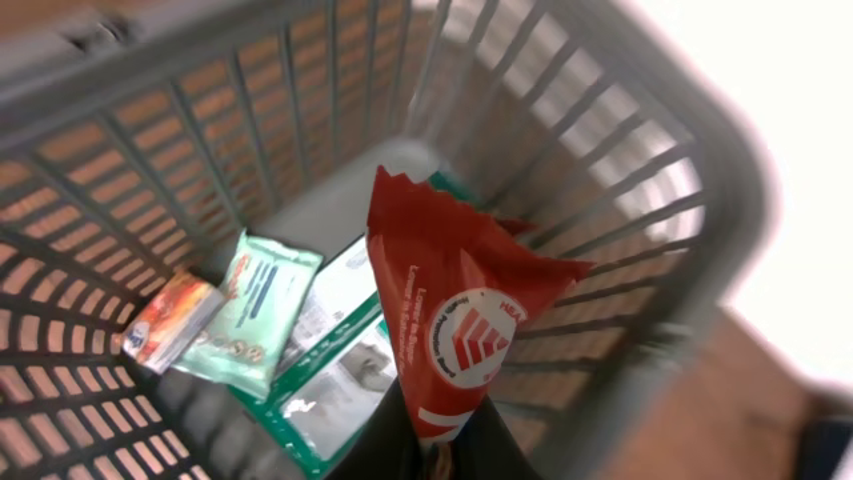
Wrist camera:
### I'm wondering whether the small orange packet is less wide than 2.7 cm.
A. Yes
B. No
B

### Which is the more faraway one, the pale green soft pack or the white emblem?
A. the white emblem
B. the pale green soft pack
B

